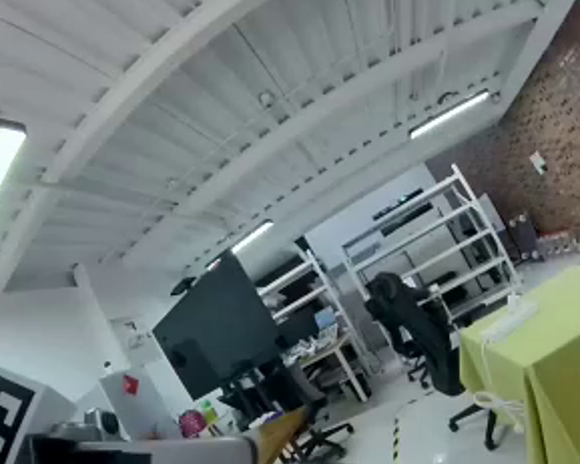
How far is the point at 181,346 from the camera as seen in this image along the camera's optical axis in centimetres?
225.7

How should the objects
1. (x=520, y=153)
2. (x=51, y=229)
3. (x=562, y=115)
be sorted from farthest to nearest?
(x=520, y=153) > (x=562, y=115) > (x=51, y=229)

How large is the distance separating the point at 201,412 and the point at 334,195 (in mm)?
3629

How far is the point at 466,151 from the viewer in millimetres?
6430

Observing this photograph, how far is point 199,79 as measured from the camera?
221.5 centimetres

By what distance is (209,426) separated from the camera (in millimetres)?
2626

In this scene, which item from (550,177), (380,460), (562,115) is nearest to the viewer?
(380,460)

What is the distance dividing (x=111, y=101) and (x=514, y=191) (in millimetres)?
6203

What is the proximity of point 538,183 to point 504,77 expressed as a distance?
69.42 inches

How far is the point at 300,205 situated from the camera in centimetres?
487.3

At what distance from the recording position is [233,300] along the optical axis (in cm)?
190.9

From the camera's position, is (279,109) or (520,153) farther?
(520,153)

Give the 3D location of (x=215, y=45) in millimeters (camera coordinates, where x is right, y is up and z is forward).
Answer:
(-515, 1287, 2024)

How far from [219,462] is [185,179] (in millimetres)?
3284

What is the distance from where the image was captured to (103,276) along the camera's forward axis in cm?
335.6

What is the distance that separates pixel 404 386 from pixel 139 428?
2.609 m

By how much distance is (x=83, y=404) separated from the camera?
2.096m

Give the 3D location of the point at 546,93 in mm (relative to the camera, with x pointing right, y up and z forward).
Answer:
(3112, 1975, 3070)

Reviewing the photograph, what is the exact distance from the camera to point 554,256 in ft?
13.239

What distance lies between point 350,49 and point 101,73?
1.974 metres

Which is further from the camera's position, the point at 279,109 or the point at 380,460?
the point at 279,109

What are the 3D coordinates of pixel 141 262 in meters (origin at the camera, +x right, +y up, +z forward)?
(-1.921, -0.322, 3.791)
